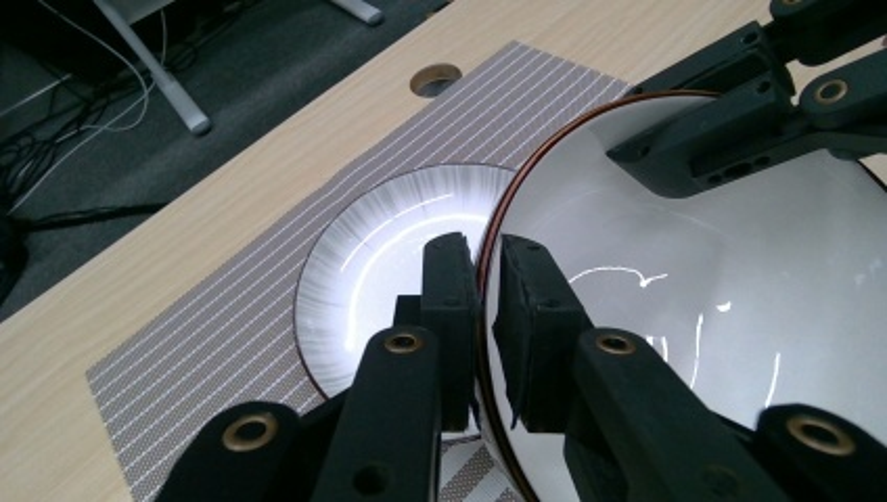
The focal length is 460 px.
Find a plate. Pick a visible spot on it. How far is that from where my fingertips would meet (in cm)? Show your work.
Where the fingertips would meet: pixel (482, 281), depth: about 11.4 cm
Plate: pixel (356, 272), depth: about 30.4 cm
Ahead = object depth - fingertip depth = 30.4 - 11.4 = 19.0 cm
Right of the fingertips: about -6.8 cm
Down from the fingertips: about 0.7 cm
Total distance = sqrt(ahead^2 + right^2 + down^2) = sqrt(19.0^2 + (-6.8)^2 + 0.7^2) = 20.2 cm
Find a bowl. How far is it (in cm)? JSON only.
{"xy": [710, 314], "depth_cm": 14.6}
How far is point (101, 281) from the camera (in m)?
0.365
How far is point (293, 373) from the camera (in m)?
0.285
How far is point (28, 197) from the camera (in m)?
1.545
